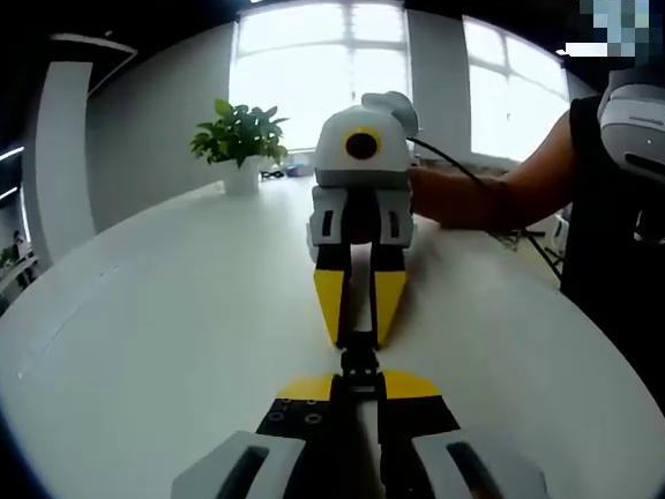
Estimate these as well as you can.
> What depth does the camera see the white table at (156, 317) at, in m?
0.187 metres
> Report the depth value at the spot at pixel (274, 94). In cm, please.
195.3 centimetres
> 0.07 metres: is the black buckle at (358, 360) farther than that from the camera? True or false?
true
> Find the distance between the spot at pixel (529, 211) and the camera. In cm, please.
28.2 centimetres
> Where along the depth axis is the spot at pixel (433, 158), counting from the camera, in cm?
198.4 centimetres
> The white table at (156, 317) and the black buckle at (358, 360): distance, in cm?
19.6 centimetres
